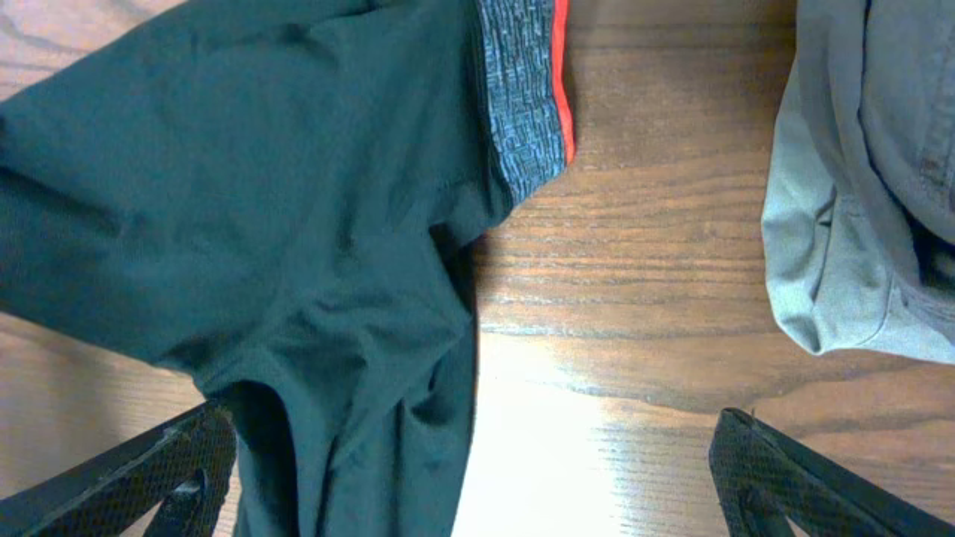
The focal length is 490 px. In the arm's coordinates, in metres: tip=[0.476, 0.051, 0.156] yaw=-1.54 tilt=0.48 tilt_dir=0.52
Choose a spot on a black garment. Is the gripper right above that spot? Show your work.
Black garment: at (263, 164)
Spot straight below the gripper: (548, 330)
Error right in the image ≈ -0.172 m
Error up in the image ≈ 0.094 m
Image right, in the arm's axes = (cos(yaw), sin(yaw)) = (cos(-1.54), sin(-1.54)) = (0.031, -1.000)
Image up, in the arm's axes = (-sin(yaw), cos(yaw)) = (1.000, 0.031)
Move = error right * image right + error up * image up = -0.172 * (0.031, -1.000) + 0.094 * (1.000, 0.031) = (0.089, 0.175) m
Goal = tip + move = (0.476, 0.051) + (0.089, 0.175) = (0.565, 0.226) m
Length of the move = sqrt(0.089^2 + 0.175^2) = 0.196 m
Lined up (within 0.02 m)? 0.196 >= 0.02, so no
